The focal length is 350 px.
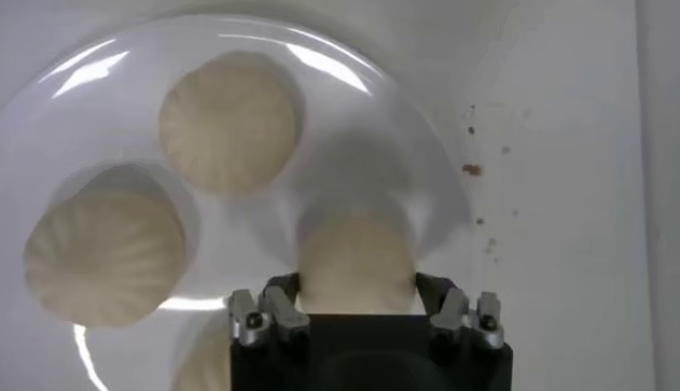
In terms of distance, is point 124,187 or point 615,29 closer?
point 124,187

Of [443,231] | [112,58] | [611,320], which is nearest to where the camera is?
[112,58]

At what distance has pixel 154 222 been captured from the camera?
201 millimetres

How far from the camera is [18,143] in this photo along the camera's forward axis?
19.9 centimetres

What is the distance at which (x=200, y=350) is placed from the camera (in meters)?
0.22

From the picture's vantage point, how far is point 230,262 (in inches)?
9.03

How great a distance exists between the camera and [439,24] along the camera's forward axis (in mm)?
251

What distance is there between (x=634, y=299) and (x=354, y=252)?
0.758 feet

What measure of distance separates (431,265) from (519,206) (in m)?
0.08

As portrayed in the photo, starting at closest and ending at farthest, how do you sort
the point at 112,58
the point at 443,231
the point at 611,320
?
the point at 112,58 → the point at 443,231 → the point at 611,320

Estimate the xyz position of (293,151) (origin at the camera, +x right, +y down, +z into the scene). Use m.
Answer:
(-0.030, -0.029, 0.231)

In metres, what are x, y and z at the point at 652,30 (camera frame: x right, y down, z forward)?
(0.245, -0.129, 0.274)

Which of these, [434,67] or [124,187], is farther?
[434,67]

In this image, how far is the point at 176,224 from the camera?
0.706ft

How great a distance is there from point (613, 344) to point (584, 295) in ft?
0.15

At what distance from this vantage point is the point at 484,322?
151mm

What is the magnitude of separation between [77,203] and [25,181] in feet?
0.14

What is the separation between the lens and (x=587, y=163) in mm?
267

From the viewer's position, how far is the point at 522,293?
25.6 centimetres

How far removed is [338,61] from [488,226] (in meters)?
0.15

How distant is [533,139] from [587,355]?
172 millimetres

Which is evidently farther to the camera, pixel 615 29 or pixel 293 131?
pixel 615 29

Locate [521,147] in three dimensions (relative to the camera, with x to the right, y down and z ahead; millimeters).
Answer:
(134, -36, 259)
